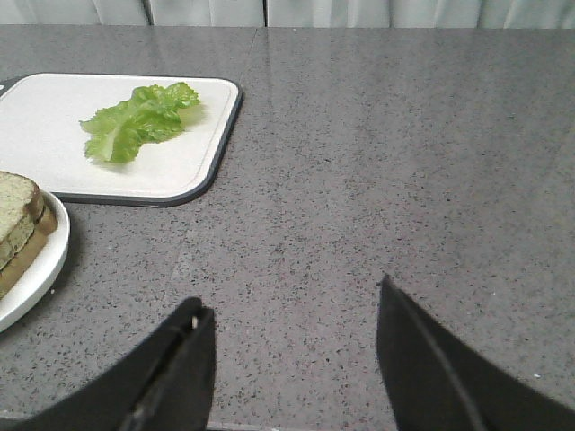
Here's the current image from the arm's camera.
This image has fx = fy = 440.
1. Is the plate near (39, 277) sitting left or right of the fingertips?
Left.
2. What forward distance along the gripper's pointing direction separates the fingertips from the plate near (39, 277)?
21.2 centimeters.
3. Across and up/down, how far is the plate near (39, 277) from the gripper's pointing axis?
Left by 20.0 centimeters / down by 10.8 centimeters.
